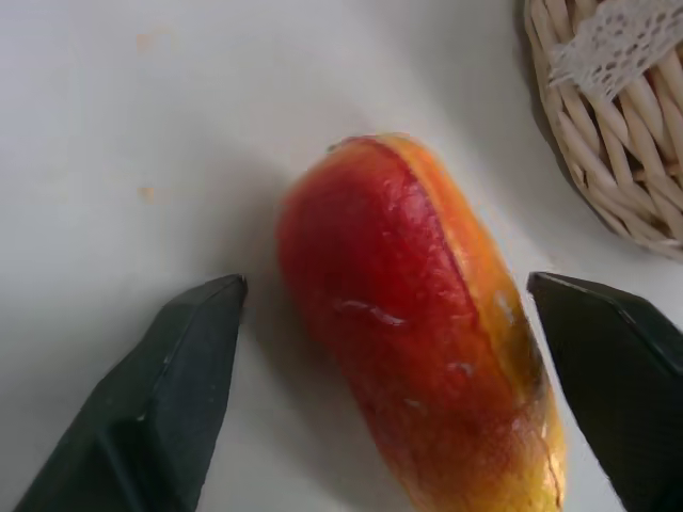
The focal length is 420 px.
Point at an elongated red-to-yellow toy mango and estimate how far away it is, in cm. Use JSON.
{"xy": [399, 283], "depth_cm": 7.6}
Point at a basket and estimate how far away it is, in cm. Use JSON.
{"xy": [620, 144], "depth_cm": 15.0}
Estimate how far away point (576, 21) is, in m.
0.143
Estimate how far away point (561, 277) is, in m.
0.086
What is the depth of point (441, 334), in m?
0.077
